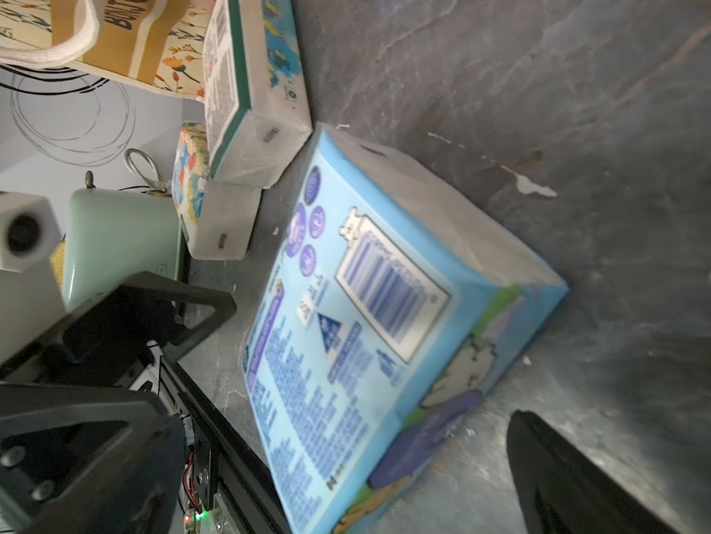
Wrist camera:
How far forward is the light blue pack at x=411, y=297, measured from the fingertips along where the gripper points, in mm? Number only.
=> 15
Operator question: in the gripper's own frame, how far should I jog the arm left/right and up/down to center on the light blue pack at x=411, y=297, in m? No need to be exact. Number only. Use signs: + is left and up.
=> -0.02, 0.03
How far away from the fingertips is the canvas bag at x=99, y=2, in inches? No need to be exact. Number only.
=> 12
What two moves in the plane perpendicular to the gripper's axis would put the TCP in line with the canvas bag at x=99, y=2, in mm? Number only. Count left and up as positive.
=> 173, 117
